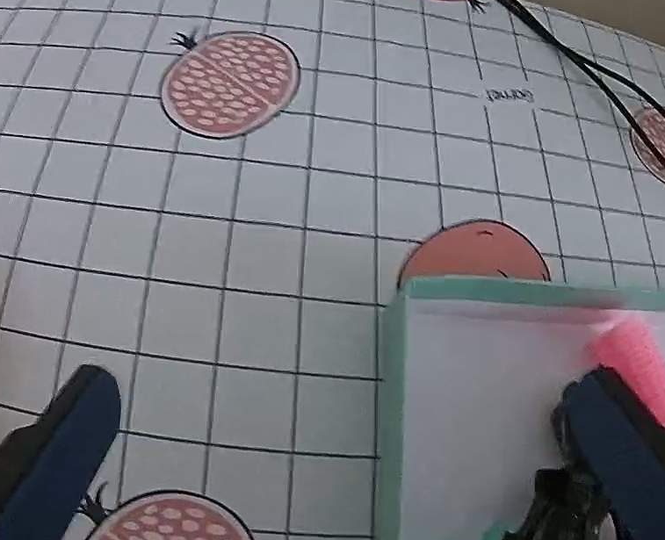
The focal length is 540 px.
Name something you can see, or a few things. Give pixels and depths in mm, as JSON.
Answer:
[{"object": "checked tablecloth", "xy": [215, 229], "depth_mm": 206}]

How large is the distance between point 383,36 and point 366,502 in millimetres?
222

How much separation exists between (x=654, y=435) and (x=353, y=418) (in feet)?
0.394

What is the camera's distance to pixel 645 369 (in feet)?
0.599

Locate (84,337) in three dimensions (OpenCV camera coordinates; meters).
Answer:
(-0.089, 0.026, 0.181)

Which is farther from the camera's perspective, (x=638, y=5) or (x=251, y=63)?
(x=638, y=5)

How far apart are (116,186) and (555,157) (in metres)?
0.206

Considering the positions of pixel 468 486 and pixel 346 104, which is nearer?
pixel 468 486

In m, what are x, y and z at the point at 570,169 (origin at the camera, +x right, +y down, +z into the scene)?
(0.119, -0.048, 0.248)

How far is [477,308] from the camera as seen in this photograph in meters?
0.196

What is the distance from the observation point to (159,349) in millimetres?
184

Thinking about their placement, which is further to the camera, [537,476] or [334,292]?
[334,292]

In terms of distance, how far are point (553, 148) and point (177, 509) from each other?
0.765ft

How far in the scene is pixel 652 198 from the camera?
0.827 feet

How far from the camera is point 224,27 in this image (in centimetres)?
24.9

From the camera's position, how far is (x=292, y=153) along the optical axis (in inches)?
8.85

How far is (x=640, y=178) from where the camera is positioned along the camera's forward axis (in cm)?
25.5

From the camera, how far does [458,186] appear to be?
0.233 m
